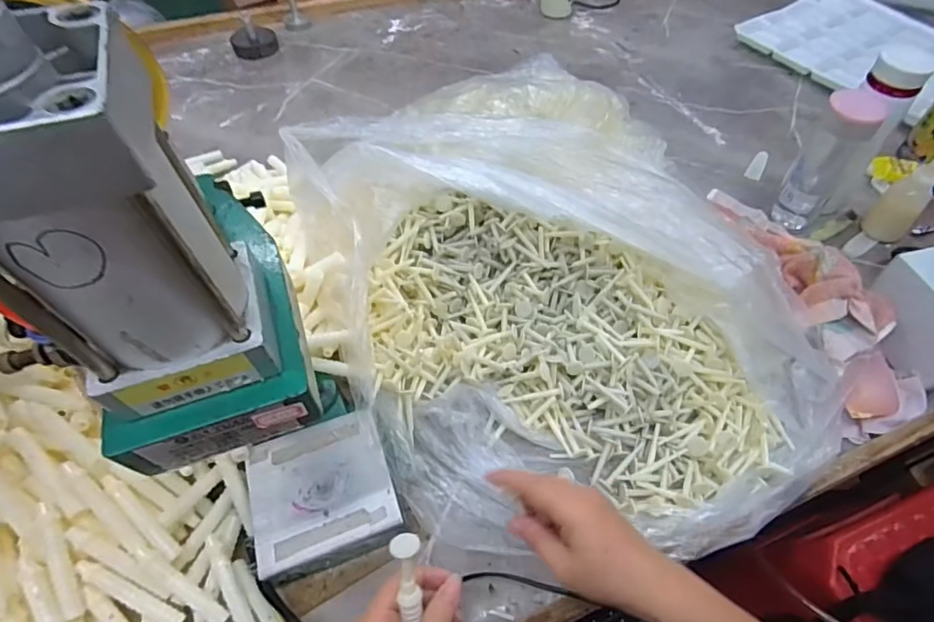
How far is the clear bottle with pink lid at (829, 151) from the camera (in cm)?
65.1
